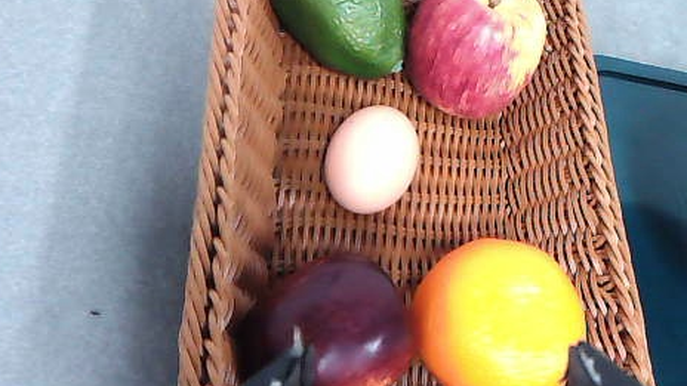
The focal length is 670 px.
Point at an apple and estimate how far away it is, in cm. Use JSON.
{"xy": [477, 30], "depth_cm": 32.7}
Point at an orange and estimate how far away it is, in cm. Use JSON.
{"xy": [496, 308], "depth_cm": 27.9}
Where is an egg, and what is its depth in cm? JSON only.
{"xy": [372, 158], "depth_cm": 31.2}
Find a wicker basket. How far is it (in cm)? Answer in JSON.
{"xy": [526, 173], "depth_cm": 37.3}
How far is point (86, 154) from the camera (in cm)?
31.5
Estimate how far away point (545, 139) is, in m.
0.37
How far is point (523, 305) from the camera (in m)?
0.28
